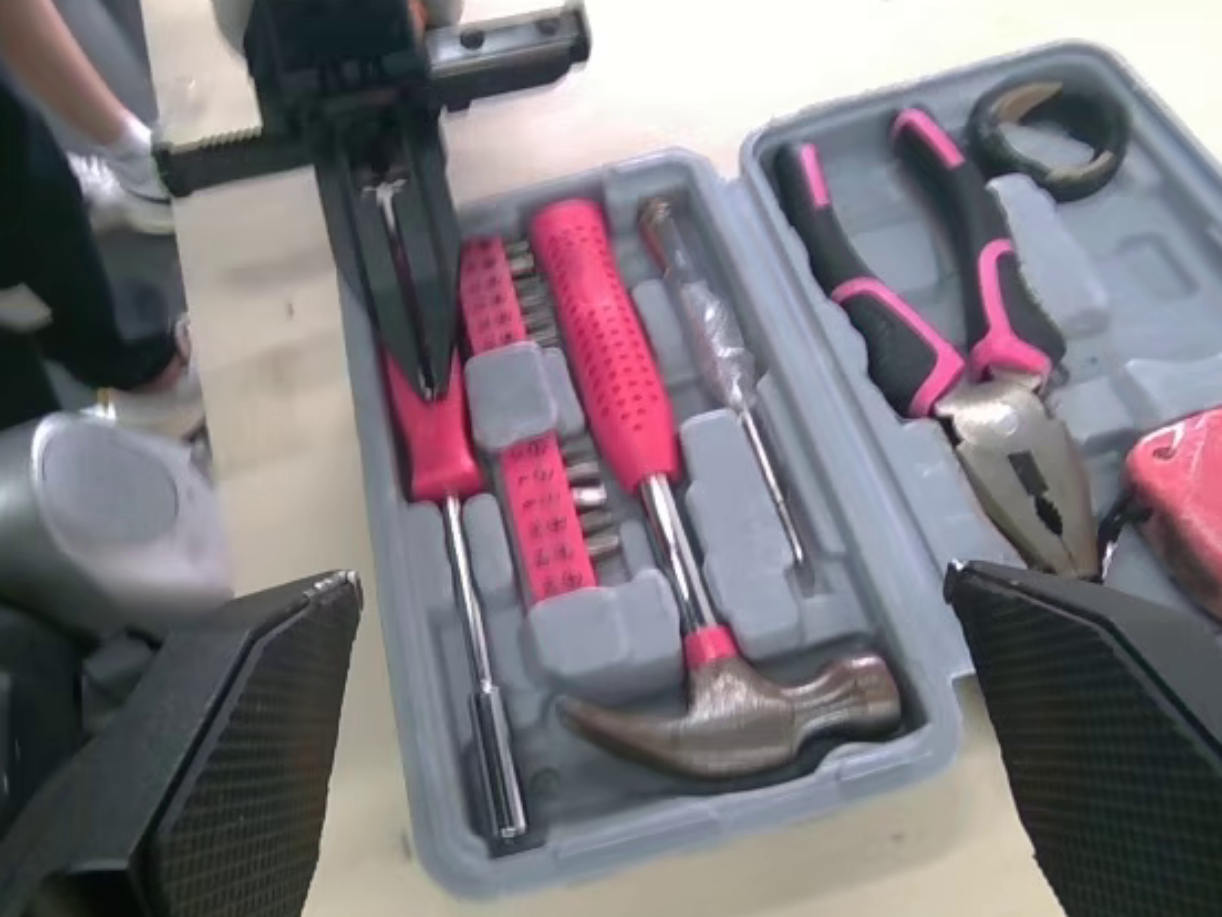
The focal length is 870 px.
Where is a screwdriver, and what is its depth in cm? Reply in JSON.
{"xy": [446, 477], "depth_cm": 22.1}
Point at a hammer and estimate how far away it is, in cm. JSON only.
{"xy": [747, 725], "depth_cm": 19.0}
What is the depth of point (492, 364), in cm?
23.6
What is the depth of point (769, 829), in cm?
17.6
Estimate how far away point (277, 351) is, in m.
0.271
